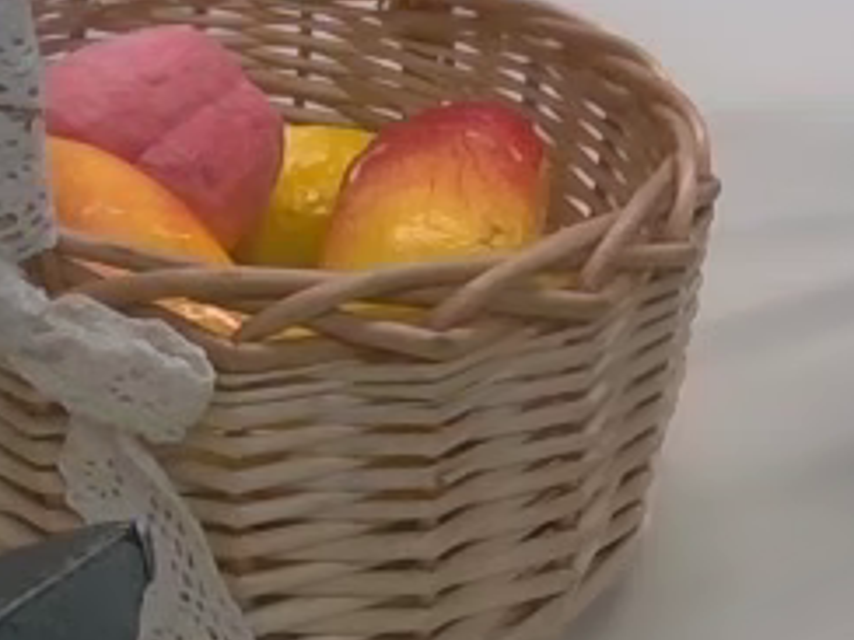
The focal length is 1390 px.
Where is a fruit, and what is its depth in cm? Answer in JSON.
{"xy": [453, 187], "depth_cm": 28.4}
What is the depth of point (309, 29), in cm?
37.7
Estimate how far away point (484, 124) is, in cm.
30.7
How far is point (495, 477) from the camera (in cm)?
24.2
